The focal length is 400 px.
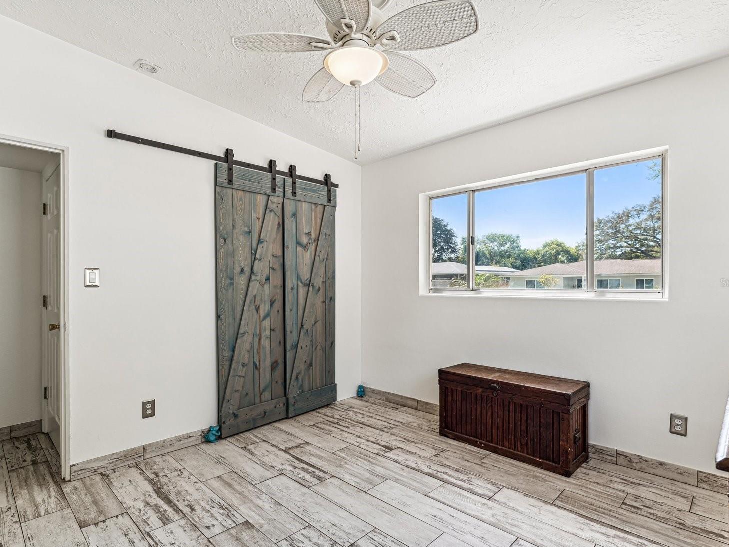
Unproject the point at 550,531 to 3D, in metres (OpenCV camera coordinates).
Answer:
(0.96, 1.34, 2.01)

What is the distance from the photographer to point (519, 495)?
2.36 meters

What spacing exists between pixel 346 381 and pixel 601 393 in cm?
251

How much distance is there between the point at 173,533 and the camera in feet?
6.58

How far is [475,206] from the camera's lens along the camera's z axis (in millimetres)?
3786

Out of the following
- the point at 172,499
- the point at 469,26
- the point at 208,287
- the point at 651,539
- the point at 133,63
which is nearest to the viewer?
the point at 469,26

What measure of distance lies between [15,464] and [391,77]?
3571 mm

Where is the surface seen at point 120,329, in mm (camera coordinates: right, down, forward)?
(-1707, 390, 2769)

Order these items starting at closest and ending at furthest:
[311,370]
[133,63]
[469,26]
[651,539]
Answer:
[469,26] → [651,539] → [133,63] → [311,370]

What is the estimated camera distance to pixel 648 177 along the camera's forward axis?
9.14 feet

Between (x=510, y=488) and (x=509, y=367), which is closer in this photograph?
(x=510, y=488)

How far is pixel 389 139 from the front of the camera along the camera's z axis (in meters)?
3.82

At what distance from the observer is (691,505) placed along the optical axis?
87.6 inches

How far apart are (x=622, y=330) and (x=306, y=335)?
2695mm

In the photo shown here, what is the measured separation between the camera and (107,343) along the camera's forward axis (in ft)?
8.90

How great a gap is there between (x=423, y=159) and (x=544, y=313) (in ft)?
6.30

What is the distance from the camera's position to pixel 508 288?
11.6ft

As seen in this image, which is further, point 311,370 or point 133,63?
point 311,370

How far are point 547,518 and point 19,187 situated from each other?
455cm

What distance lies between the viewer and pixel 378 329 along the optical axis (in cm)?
444

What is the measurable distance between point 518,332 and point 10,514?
3.52 m

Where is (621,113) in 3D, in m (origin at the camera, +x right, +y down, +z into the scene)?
(1.80, -1.12, 2.78)
